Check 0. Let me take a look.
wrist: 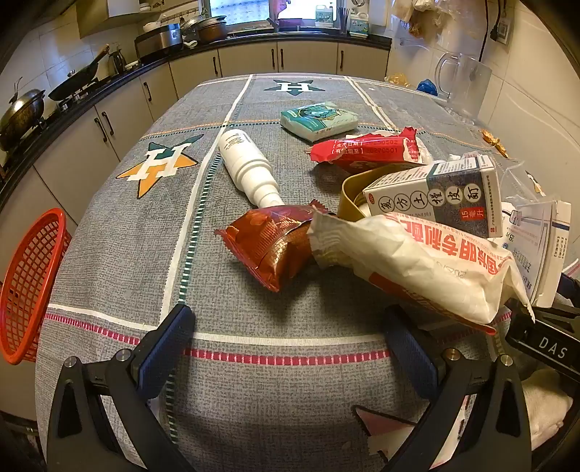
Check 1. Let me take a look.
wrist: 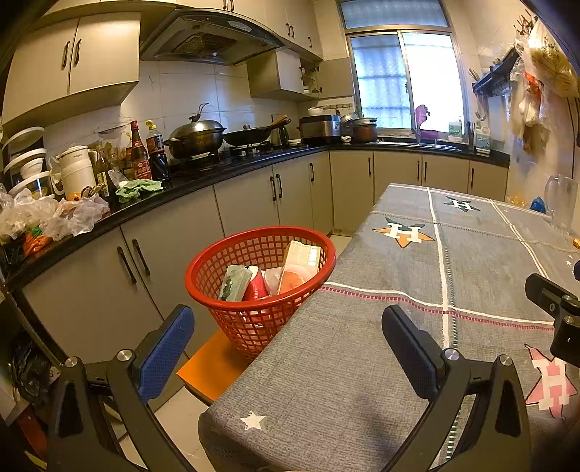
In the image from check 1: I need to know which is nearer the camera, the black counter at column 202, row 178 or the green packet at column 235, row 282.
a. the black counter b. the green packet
b
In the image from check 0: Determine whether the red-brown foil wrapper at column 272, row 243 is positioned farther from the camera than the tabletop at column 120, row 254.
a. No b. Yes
a
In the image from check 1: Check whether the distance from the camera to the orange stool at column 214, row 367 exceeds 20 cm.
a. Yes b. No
a
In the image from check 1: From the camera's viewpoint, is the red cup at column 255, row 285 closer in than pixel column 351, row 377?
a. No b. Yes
a
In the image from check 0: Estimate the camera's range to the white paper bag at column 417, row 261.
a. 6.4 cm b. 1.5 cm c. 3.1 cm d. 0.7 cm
a
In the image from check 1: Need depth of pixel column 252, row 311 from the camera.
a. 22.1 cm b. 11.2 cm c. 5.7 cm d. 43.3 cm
a
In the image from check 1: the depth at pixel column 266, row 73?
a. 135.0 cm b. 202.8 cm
a
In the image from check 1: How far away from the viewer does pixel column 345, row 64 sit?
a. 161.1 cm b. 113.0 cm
a
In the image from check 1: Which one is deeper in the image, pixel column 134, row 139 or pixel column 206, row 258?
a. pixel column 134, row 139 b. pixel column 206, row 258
a
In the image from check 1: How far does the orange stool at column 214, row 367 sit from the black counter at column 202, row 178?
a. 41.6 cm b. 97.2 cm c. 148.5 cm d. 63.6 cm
d
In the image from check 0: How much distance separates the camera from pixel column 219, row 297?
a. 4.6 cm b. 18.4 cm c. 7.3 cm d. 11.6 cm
d
